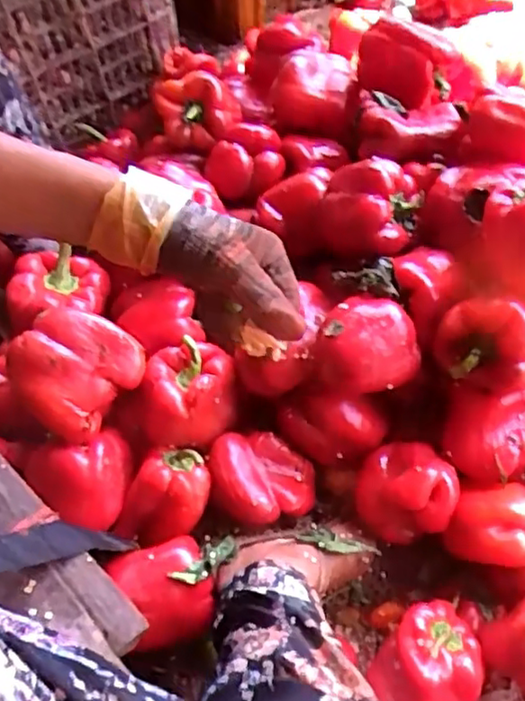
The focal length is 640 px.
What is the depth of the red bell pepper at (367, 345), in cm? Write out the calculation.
Opposite edges: (312, 351), (421, 351)
Actual span ≈ 9.8 cm
Apparent span = 421 − 312 = 109 px
Depth = focal length × actual span ÷ apparent span = 640 × 9.8 ÷ 109 = 57.5 cm
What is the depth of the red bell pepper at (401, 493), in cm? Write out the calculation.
Opposite edges: (354, 493), (460, 493)
Actual span ≈ 9.7 cm
Apparent span = 460 − 354 = 106 px
Depth = focal length × actual span ÷ apparent span = 640 × 9.7 ÷ 106 = 58.6 cm
